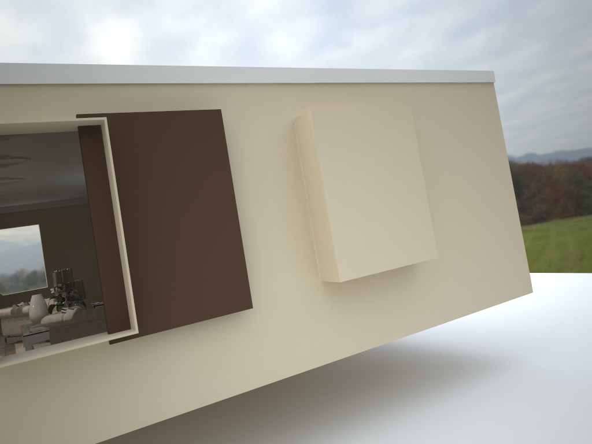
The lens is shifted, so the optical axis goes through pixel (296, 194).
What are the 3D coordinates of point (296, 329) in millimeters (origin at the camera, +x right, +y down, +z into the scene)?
(7, 1052, 3997)

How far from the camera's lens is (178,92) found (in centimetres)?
376

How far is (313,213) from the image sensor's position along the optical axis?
13.6 ft

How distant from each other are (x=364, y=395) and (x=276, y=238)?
7.51ft

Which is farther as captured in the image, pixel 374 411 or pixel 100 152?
pixel 374 411

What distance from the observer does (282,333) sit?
155 inches

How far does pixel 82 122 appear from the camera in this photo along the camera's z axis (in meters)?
3.19

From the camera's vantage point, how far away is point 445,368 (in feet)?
18.6

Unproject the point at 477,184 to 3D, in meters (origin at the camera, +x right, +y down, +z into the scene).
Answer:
(1.85, -0.11, 5.22)

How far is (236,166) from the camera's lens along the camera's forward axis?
392 centimetres

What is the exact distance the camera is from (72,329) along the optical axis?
550 centimetres

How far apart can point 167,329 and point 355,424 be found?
2.17m

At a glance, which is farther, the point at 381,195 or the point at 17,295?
the point at 17,295

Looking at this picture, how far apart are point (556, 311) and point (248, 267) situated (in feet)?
17.8

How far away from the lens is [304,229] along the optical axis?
415cm

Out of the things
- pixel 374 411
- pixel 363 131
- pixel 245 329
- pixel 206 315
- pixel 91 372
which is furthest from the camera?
pixel 374 411

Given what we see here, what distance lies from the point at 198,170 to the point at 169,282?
81cm

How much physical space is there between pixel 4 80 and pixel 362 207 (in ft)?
8.70

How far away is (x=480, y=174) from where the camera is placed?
17.3 feet

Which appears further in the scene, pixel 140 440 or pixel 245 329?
pixel 140 440

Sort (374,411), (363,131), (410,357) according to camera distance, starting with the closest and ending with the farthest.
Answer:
(363,131) → (374,411) → (410,357)

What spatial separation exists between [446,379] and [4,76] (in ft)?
15.8

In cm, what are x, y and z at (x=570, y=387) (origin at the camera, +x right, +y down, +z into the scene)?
(247, 174, 460)
